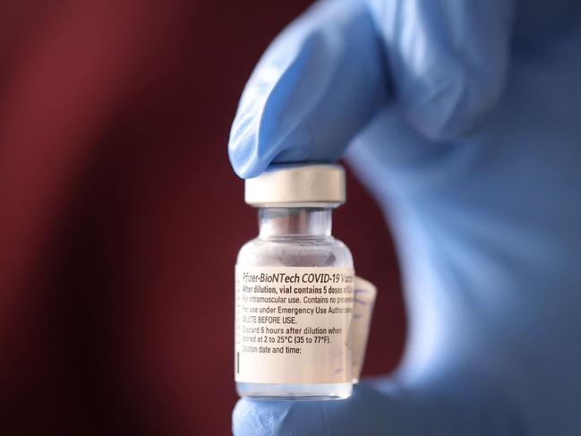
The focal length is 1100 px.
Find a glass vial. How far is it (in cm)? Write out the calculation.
Location: (294, 290)
Edge pixels: (290, 397), (299, 166)
Size in the image = sqrt((299 - 290)^2 + (397 - 166)^2) = 231 px
Actual size: about 3.2 cm
Distance = focal length * actual size / size in the image = 1100 * 3.2 / 231 = 15.2 cm
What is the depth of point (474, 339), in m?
0.190
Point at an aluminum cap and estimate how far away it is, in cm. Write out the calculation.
Location: (297, 186)
Edge pixels: (244, 190), (344, 183)
Size in the image = sqrt((344 - 244)^2 + (190 - 183)^2) = 100 px
Actual size: about 1.4 cm
Distance = focal length * actual size / size in the image = 1100 * 1.4 / 100 = 15.4 cm
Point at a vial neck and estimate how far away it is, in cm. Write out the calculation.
Location: (294, 222)
Edge pixels: (259, 222), (330, 222)
Size in the image = 330 - 259 = 71 px
Actual size: about 1.0 cm
Distance = focal length * actual size / size in the image = 1100 * 1.0 / 71 = 15.5 cm
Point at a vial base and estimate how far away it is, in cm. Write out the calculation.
Location: (294, 391)
Edge pixels: (236, 390), (351, 391)
Size in the image = sqrt((351 - 236)^2 + (391 - 390)^2) = 115 px
Actual size: about 1.6 cm
Distance = focal length * actual size / size in the image = 1100 * 1.6 / 115 = 15.3 cm
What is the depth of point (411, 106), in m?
0.177
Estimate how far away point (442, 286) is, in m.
0.203
